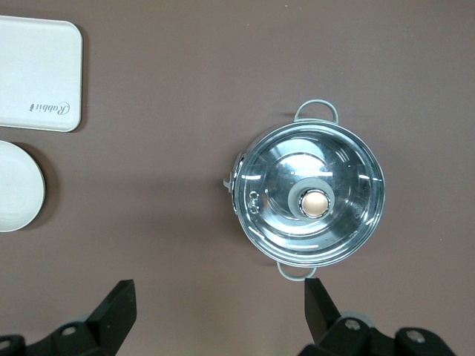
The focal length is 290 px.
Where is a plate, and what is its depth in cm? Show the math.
Position in the image: (22, 182)
Edge pixels: (22, 150), (22, 227)
Apparent size = 227 - 150 = 77 px
Physical size ≈ 16.8 cm
Distance from the camera = focal length * physical size / apparent size = 290 * 16.8 / 77 = 63.3 cm
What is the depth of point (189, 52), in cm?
57.2
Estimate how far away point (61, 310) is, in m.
0.66
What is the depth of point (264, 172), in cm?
53.0
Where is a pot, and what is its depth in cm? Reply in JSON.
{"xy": [306, 185], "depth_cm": 42.4}
